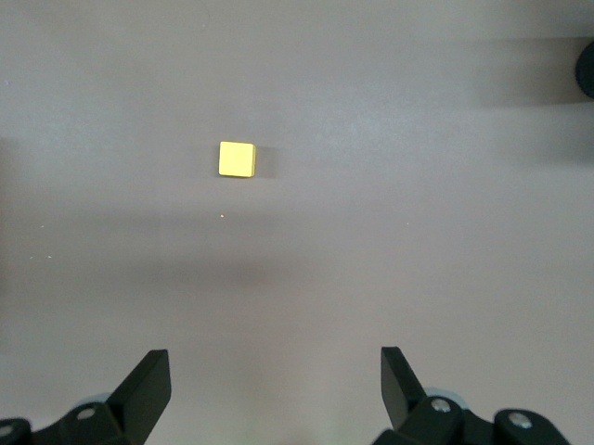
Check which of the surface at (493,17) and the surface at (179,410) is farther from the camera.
the surface at (179,410)
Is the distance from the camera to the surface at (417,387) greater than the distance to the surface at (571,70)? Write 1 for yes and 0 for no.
0
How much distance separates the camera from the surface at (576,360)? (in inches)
24.9 inches
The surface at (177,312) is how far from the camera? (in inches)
25.2 inches
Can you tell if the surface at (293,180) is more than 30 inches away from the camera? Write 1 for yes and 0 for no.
0
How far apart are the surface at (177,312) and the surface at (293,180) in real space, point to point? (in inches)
12.4 inches
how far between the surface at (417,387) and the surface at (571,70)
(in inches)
25.7 inches
